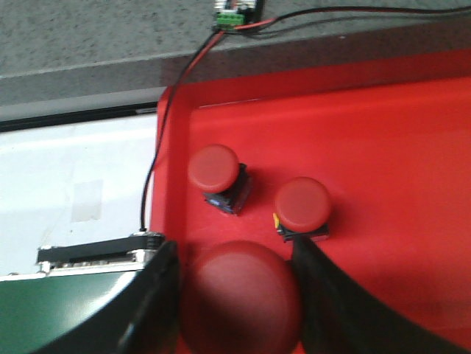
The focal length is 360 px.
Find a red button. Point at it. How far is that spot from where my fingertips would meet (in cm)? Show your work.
Where the fingertips would meet: at (242, 268), depth: about 11.7 cm
Red button: at (303, 204), depth: about 24.2 cm
Forward = object depth - fingertip depth = 24.2 - 11.7 = 12.5 cm
Right of the fingertips: about 4.4 cm
Down from the fingertips: about -0.8 cm
Straight-line distance = sqrt(forward^2 + right^2 + down^2) = sqrt(12.5^2 + 4.4^2 + (-0.8)^2) = 13.3 cm
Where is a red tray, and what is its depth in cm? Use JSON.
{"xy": [386, 147], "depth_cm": 32.5}
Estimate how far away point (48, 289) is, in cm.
26.0
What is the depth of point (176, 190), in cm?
33.0
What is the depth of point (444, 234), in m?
0.290
